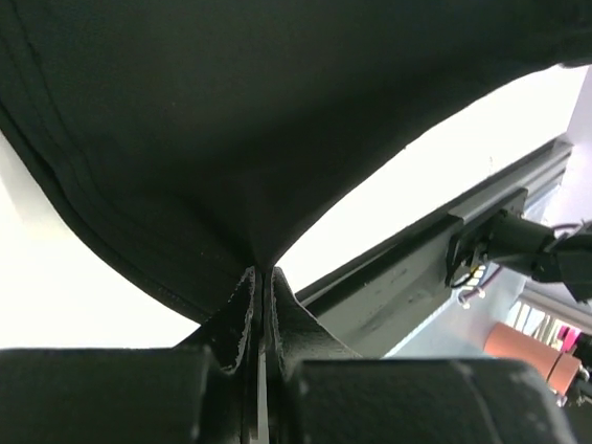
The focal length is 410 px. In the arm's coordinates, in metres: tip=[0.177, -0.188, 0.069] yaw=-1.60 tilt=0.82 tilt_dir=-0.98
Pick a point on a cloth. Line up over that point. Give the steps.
Cloth: at (242, 97)
Spot straight below the gripper: (187, 228)
Offset right in the picture ~ 0.040 m
Offset up in the picture ~ 0.052 m
Picture right, in the arm's axes = (cos(yaw), sin(yaw)) = (cos(-1.60), sin(-1.60)) = (-0.029, -1.000)
Picture up, in the arm's axes = (-sin(yaw), cos(yaw)) = (1.000, -0.029)
Move = offset right * picture right + offset up * picture up = 0.040 * (-0.029, -1.000) + 0.052 * (1.000, -0.029) = (0.051, -0.042) m
Target = tip + move = (0.177, -0.188) + (0.051, -0.042) = (0.228, -0.230) m
Length of the move = sqrt(0.051**2 + (-0.042)**2) = 0.066 m
Lined up before moving (within 0.02 m)? 0.066 >= 0.02, so no
